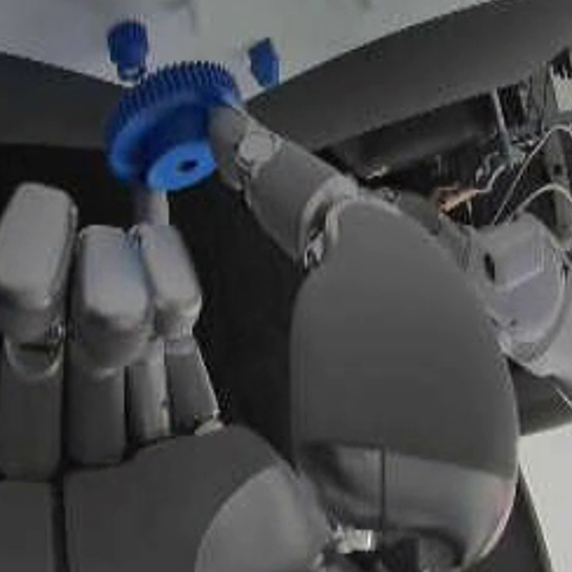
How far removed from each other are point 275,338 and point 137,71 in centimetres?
134.7

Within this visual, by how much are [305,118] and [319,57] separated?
0.192m

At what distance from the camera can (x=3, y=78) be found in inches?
4.69

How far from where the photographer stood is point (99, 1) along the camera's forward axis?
100mm

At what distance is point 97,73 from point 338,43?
0.593 ft

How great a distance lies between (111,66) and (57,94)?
57 millimetres

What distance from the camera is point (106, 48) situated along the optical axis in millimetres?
132

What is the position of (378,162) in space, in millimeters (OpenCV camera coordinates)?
(468, -473, 1492)

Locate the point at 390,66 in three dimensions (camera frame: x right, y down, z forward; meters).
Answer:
(0.124, -0.191, 0.314)

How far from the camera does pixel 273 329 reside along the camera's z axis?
1.450 m

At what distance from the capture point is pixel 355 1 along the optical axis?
0.169 m

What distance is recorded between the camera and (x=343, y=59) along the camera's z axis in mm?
273

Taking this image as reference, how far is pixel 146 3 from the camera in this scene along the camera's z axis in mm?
116

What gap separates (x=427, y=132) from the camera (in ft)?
4.362

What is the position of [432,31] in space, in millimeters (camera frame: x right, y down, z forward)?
(147, -184, 246)

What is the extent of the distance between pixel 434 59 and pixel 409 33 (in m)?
0.102

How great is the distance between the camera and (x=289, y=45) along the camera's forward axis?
8.08 inches
